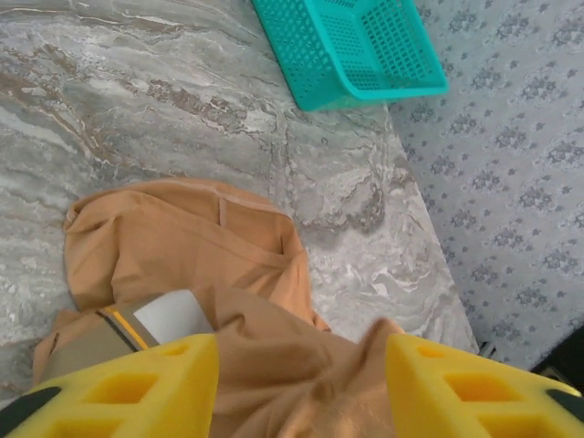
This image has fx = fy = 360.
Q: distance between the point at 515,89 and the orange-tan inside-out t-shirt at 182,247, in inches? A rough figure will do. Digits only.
24
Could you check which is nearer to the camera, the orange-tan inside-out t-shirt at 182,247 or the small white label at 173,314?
small white label
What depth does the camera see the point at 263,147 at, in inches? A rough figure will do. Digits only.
18
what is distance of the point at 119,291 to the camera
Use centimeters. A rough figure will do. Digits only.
27
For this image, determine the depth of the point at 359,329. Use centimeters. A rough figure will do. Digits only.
47
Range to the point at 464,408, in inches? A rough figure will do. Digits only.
2
